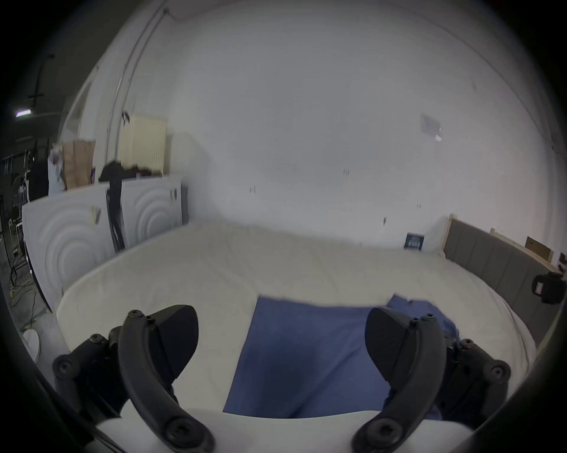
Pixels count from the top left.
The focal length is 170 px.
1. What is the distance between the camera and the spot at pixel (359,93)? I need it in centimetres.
85.7 centimetres
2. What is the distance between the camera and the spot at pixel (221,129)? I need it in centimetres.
111.8 centimetres
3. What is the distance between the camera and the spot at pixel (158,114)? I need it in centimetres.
117.1 centimetres
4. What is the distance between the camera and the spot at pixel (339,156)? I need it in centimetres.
102.6 centimetres
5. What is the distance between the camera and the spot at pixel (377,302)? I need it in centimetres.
50.1 centimetres
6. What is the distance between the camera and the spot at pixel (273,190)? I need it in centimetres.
117.1 centimetres
